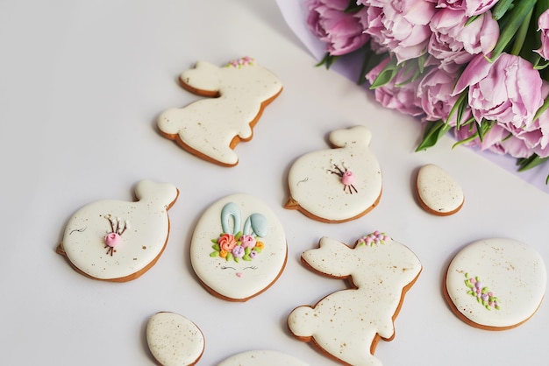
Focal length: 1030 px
Planning a pinch grasp on the bunny silhouette cookie seen at (x=221, y=109): how wide is it in centimeters?
Answer: around 7 cm
Work out how far the small egg-shaped cookie seen at (x=438, y=191) is from the bunny silhouette cookie seen at (x=221, y=109). [centimeters]
Answer: around 17 cm
Tell me the width of the egg-shaped cookie seen at (x=238, y=248) in the real world. [centimeters]
Answer: around 6 cm
What width must the gripper clear to close on the small egg-shaped cookie seen at (x=438, y=191) in centimeters?
Answer: around 3 cm
Distance of the small egg-shaped cookie seen at (x=438, y=191) from the lens in centimeters?
Answer: around 73 cm
